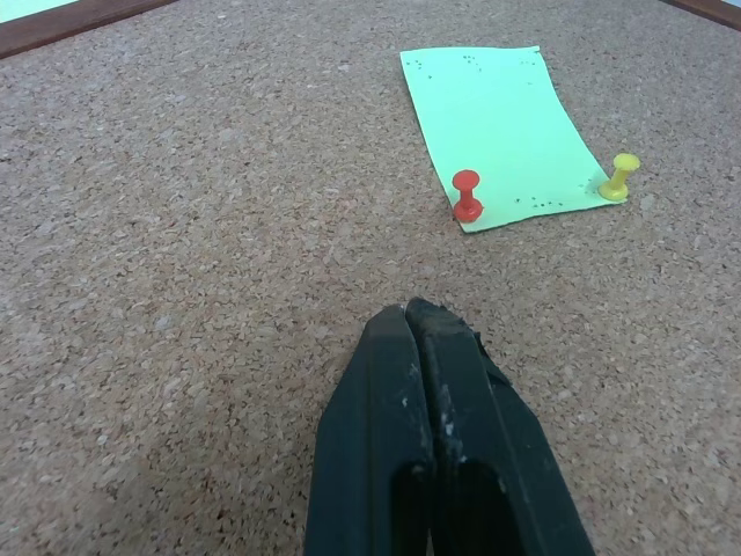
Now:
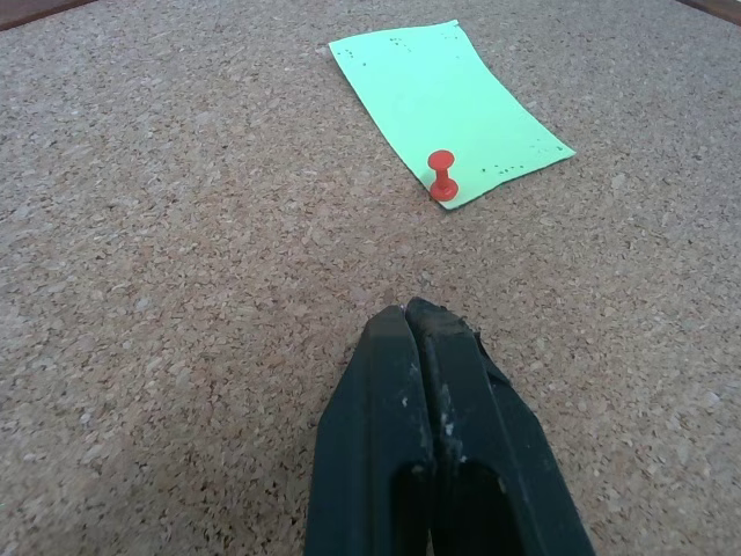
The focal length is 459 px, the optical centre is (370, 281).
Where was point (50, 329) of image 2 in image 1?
[70, 347]
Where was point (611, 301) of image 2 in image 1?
[642, 328]
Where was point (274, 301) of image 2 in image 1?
[295, 322]
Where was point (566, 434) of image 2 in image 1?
[597, 469]
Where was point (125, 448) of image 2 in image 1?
[141, 472]
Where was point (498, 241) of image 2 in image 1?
[523, 263]
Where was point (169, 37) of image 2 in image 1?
[194, 54]
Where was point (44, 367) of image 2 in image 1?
[63, 386]
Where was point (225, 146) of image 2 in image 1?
[247, 163]
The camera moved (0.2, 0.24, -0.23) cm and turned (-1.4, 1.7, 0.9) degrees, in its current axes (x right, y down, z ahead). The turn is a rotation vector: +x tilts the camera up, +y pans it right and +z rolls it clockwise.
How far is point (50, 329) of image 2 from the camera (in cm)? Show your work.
In image 1: (70, 347)
Lens distortion: small
Corrected for the turn = (70, 347) rotated by (1.4, -1.7, -0.9) degrees = (52, 342)
Shift in y = 342 - 329 = 13 px
Pixels from centre = 342 - 281 = 61 px
Depth = (focal length * move down - pixels from centre * move ahead) / shift = (459 * 0.24 - 61 * (-0.23)) / 13 = (110.16 - (-14.03)) / 13 = 124.19 / 13 = 9.6 cm
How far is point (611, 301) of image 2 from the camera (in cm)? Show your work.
In image 1: (642, 328)
Lens distortion: small
Corrected for the turn = (642, 328) rotated by (1.4, -1.7, -0.9) degrees = (624, 312)
Shift in x = 624 - 611 = 13 px
Pixels from centre = 624 - 370 = 254 px
Depth = (focal length * move right - pixels from centre * move ahead) / shift = (459 * 0.2 - 254 * (-0.23)) / 13 = (91.8 - (-58.42)) / 13 = 150.22 / 13 = 11.6 cm
